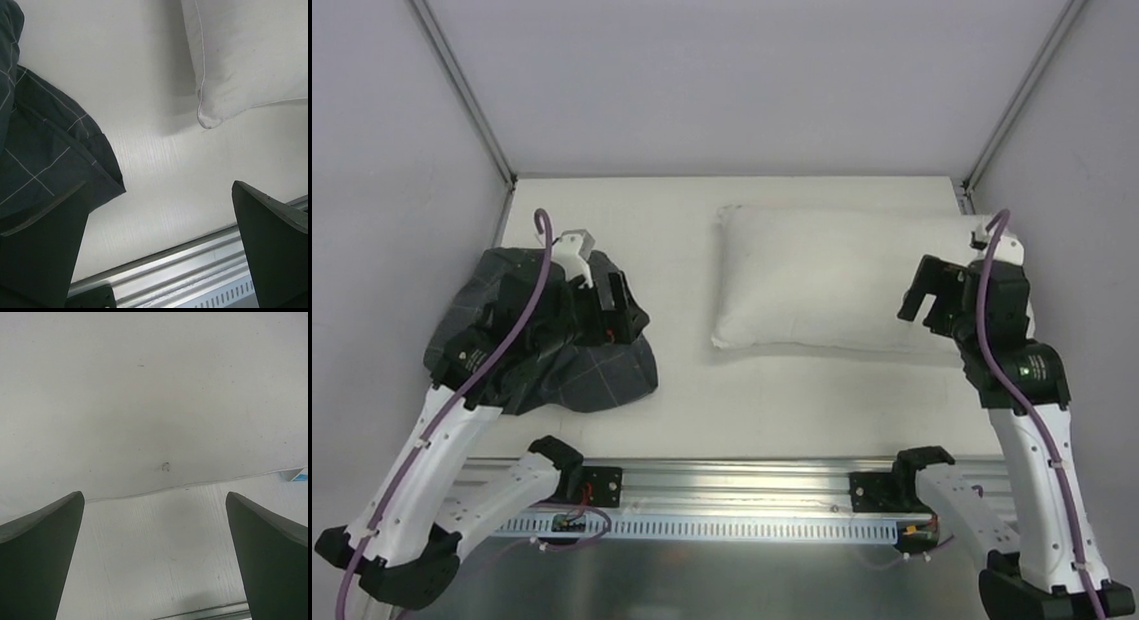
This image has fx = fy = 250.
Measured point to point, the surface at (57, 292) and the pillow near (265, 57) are 0.334 m apart.
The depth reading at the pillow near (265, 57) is 0.318 m.
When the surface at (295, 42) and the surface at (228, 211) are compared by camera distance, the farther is the surface at (228, 211).
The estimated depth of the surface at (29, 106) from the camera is 0.348 m.
